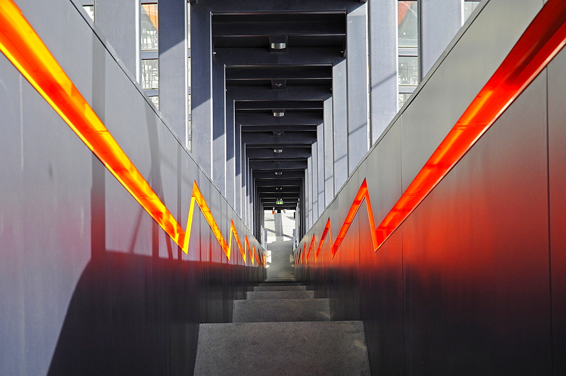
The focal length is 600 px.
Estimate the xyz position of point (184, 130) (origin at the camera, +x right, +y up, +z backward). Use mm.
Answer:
(-1006, 592, -6191)

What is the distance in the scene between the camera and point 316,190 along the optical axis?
16297 mm

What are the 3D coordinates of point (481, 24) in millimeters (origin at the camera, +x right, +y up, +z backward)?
(600, 497, -1828)

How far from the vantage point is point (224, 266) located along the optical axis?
20.6ft

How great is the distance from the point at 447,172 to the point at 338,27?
26.0 ft

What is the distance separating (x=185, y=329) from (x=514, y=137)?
2.37 meters

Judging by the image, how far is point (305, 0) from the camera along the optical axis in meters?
8.73

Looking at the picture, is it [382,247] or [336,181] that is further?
[336,181]

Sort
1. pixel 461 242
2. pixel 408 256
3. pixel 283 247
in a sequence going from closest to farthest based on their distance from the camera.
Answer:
pixel 461 242, pixel 408 256, pixel 283 247

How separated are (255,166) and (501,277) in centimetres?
2078

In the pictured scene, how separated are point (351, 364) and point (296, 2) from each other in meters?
6.31

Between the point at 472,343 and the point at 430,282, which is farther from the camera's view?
the point at 430,282

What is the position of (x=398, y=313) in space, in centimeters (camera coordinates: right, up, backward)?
(57, -63, -302)

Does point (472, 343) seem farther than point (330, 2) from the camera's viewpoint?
No

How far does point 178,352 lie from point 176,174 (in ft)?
3.15

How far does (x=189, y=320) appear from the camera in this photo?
3.60 m

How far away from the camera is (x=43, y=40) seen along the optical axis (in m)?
1.52

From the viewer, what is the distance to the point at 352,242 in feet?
15.9

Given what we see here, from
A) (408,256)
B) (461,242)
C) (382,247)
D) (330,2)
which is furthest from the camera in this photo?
(330,2)

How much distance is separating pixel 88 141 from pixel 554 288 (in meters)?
1.38

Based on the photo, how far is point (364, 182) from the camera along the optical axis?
13.5 ft

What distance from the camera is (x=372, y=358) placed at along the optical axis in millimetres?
3637

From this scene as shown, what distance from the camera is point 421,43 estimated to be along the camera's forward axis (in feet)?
12.9
